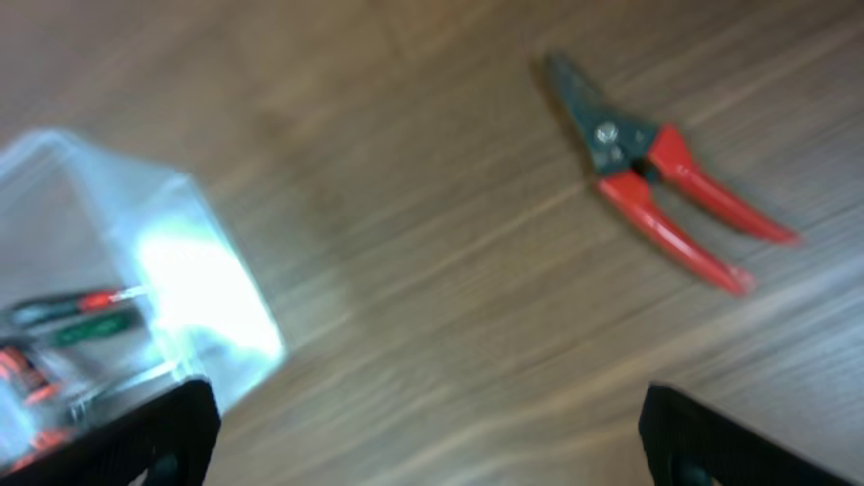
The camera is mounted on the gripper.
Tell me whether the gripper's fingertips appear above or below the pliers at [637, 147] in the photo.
Below

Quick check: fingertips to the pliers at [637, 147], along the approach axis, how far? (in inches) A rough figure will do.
Approx. 7 inches

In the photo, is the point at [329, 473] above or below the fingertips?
Below

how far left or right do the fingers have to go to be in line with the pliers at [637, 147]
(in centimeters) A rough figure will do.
Right by 12 centimeters

